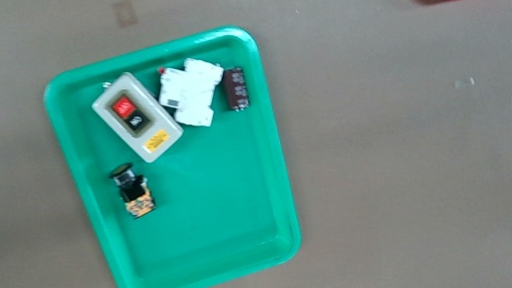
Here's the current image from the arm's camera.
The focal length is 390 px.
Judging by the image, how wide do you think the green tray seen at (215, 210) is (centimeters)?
26.5 centimeters

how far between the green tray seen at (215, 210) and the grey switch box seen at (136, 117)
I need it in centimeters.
17.9 centimeters

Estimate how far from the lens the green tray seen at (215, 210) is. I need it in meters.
0.549 meters

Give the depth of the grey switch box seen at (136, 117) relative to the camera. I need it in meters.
0.452 meters

